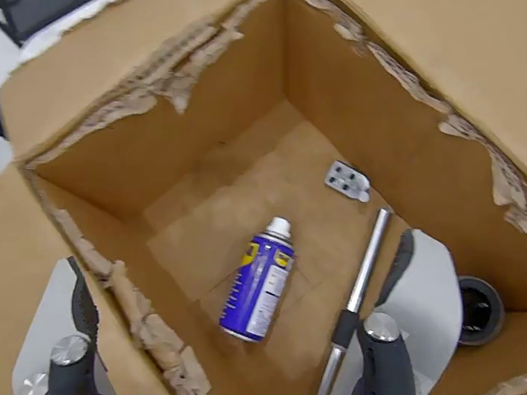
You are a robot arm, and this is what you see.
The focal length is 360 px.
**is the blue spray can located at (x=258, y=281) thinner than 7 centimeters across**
Yes

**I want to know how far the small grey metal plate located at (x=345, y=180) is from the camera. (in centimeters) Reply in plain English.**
Seen from the camera, the small grey metal plate located at (x=345, y=180) lies at a depth of 34.9 centimeters.

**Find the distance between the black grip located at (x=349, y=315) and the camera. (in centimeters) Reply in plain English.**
In this image, the depth of the black grip located at (x=349, y=315) is roughly 32.8 centimeters.

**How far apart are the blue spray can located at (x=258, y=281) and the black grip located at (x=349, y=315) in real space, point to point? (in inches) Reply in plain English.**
The black grip located at (x=349, y=315) lies at a distance from the blue spray can located at (x=258, y=281) of about 3.6 inches.

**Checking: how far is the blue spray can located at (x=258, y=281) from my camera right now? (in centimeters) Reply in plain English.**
The blue spray can located at (x=258, y=281) is at a depth of 31.6 centimeters.

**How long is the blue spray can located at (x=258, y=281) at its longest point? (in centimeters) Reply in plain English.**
The length of the blue spray can located at (x=258, y=281) is about 11.5 centimeters.

